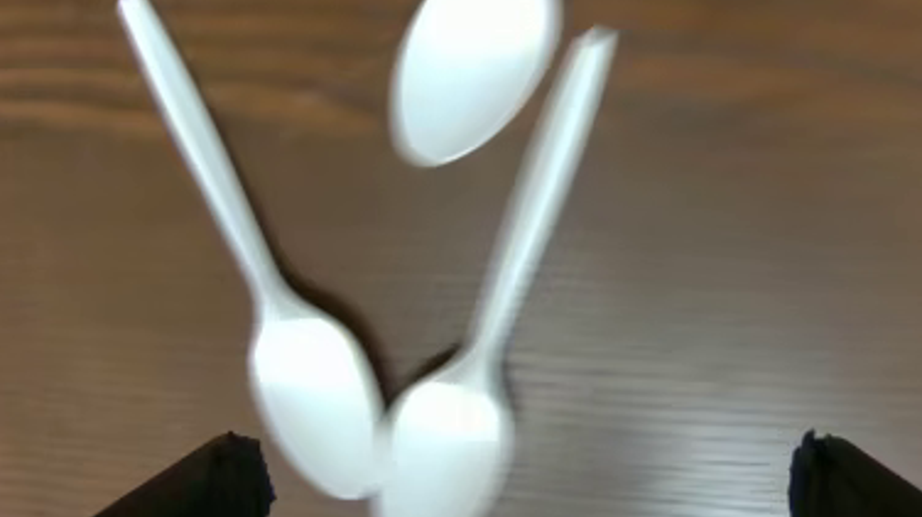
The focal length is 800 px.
If the arm picks up objects in order from the left of the image to the right, which does it grab first, the white spoon @ (310, 371) or the smooth white handle @ (167, 77)? the smooth white handle
If this picture were rotated 90 degrees counterclockwise, which of the white spoon @ (310, 371) or the smooth white handle @ (167, 77) would be further left? the smooth white handle
If the photo is revealed on screen with a downward wipe, which of the smooth white handle @ (167, 77) or the white spoon @ (310, 371) shows up first? the smooth white handle
As the camera sees it, are both 'the gripper isn't right of the smooth white handle @ (167, 77)' and 'the smooth white handle @ (167, 77) isn't left of the gripper' true? no
